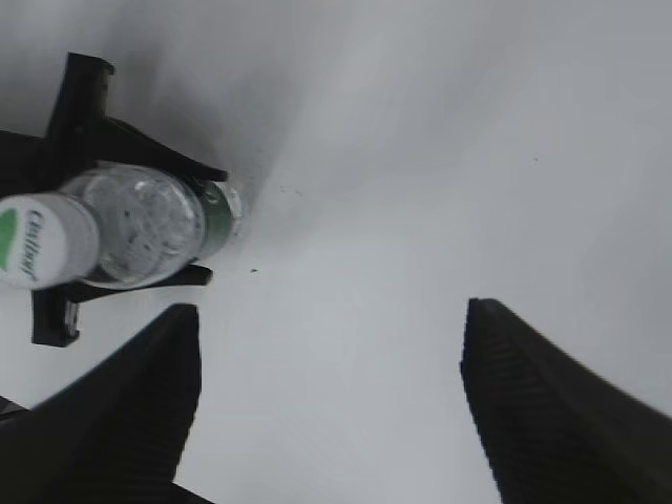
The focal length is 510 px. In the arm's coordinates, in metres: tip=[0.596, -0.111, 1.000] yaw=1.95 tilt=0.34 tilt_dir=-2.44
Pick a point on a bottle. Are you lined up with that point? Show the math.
Bottle: at (147, 226)
Spot straight below the gripper: (363, 238)
Offset right in the image ≈ -0.089 m
Offset up in the image ≈ 0.018 m
Image right, in the arm's axes = (cos(yaw), sin(yaw)) = (cos(1.95), sin(1.95)) = (-0.370, 0.929)
Image up, in the arm's axes = (-sin(yaw), cos(yaw)) = (-0.929, -0.370)
Move = offset right · image right + offset up · image up = -0.089 · (-0.370, 0.929) + 0.018 · (-0.929, -0.370) = (0.016, -0.089) m
New position = tip + move = (0.596, -0.111) + (0.016, -0.089) = (0.612, -0.200) m
Length of the move = √(0.016² + (-0.089)²) = 0.090 m
Lined up (within 0.02 m)? 0.090 ≥ 0.02, so no
